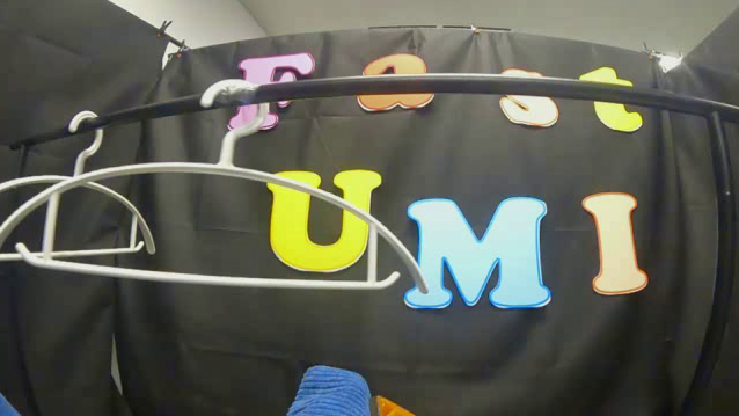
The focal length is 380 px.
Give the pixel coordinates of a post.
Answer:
[707,354]

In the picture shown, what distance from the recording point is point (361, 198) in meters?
0.854

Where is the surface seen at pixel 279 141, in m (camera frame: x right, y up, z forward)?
(-0.226, 0.192, 0.911)

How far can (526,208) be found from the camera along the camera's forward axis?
809 mm

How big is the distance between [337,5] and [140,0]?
119.6 centimetres

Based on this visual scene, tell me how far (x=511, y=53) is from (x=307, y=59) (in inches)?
24.44

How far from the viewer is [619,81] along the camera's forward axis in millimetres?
923

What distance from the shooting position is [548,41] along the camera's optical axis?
1.027 m

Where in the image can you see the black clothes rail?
[489, 89]

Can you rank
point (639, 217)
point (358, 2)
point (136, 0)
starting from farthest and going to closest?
point (358, 2) > point (136, 0) > point (639, 217)

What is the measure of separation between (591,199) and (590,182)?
5.4 centimetres

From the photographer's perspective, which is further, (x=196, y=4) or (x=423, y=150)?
(x=196, y=4)

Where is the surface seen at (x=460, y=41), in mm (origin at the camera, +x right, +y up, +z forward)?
(279, 585, 1015)

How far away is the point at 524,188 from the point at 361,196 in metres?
0.389

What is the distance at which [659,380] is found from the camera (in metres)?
0.612

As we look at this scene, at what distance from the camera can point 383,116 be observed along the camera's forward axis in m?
0.928

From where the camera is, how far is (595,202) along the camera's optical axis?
2.637 feet

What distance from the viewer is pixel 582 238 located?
2.534 feet
